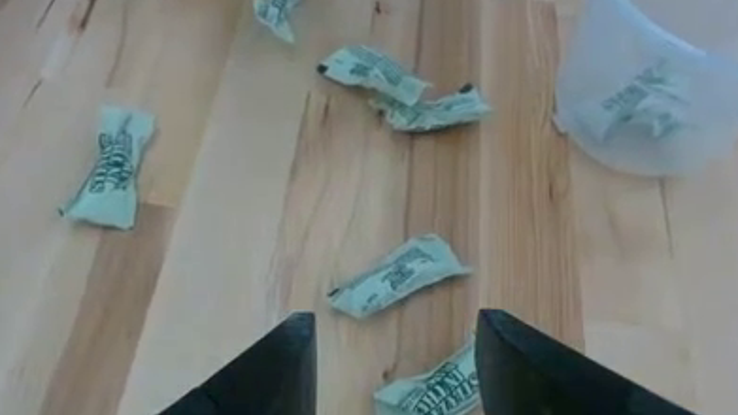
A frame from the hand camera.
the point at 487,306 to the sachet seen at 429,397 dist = 5.2 cm
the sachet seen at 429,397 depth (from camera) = 21.9 cm
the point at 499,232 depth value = 27.3 cm
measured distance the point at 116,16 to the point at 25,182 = 11.1 cm
